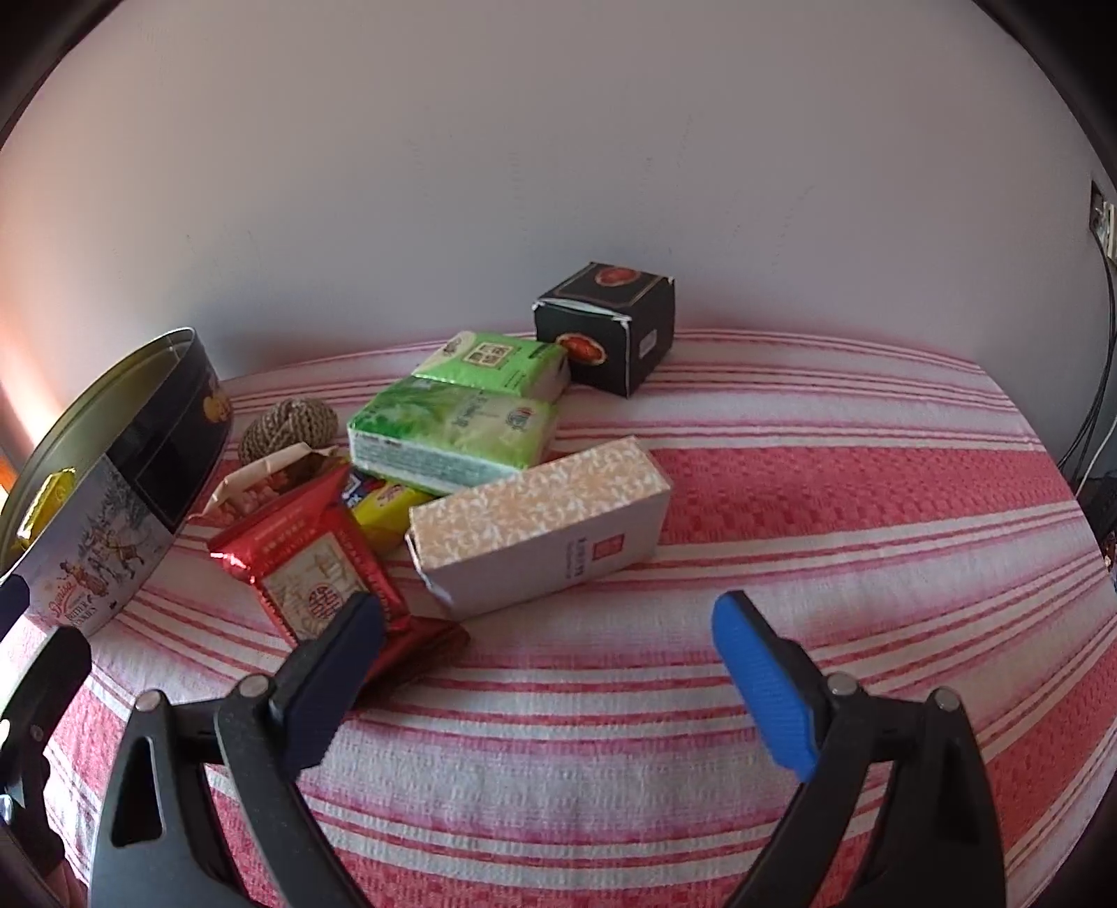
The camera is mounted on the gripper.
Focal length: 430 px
I'd like to know which is nearer the camera: the black box at (608, 325) or the red packet. Tell me briefly. That would be the red packet.
Checking: how far is the patterned box at (545, 524) from my camera right now? Tell me briefly. Approximately 12.1 cm.
In the real world, how long is the patterned box at (545, 524)? Tell me briefly. That's around 7.8 cm.
How far apart are the red packet at (315, 566) and the black box at (608, 325) in real space, point to point? Tell me briefly. The distance is about 16.5 cm.
